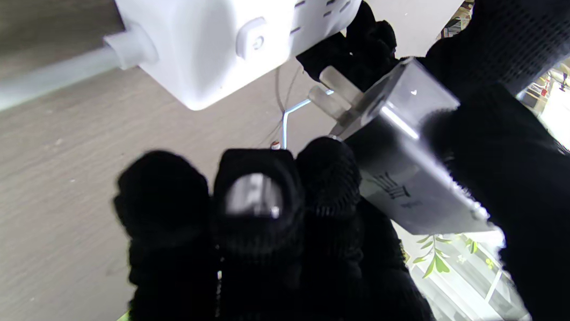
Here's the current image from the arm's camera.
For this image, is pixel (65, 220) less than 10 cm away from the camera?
no
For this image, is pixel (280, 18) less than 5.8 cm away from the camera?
no
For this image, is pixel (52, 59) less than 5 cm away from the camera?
no
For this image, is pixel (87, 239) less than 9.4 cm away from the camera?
no
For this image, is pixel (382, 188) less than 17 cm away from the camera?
yes
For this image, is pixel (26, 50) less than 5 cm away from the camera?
no
